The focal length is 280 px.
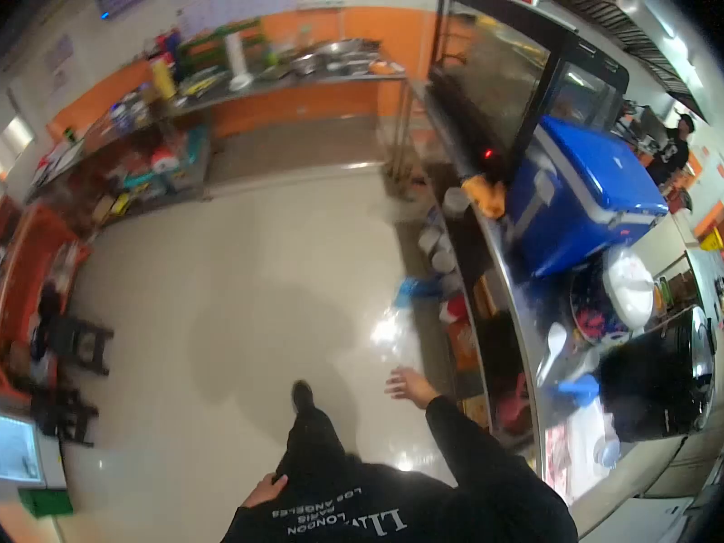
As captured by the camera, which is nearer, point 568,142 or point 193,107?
point 568,142

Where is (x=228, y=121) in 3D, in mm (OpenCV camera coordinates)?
(-921, -1061, 1571)

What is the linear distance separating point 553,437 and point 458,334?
858 millimetres

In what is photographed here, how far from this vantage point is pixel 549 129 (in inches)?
20.96

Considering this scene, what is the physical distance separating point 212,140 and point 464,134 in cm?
167.9

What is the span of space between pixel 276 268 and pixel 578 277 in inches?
70.20

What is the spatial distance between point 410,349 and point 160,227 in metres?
2.017

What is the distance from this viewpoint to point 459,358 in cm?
136.5

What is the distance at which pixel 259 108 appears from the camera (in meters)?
1.626

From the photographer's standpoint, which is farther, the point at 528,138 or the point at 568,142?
the point at 528,138

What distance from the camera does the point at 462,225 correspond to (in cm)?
116.9

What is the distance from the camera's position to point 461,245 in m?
1.163

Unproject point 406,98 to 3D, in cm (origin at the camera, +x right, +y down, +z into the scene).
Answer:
(27.3, -101.7, 139.0)

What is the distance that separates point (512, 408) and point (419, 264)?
0.972 meters

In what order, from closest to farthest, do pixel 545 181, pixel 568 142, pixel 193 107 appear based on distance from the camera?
pixel 568 142 < pixel 545 181 < pixel 193 107

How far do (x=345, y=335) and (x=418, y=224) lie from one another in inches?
33.35

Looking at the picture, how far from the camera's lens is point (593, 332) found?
0.613m

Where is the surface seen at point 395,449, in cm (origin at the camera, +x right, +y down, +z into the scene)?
(19.7, 99.1, 131.2)

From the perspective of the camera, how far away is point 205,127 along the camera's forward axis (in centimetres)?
149.7

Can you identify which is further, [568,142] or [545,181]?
[545,181]

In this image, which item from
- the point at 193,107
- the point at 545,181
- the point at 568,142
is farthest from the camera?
the point at 193,107

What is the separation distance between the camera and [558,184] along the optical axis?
54.2 centimetres

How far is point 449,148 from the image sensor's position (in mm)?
1043
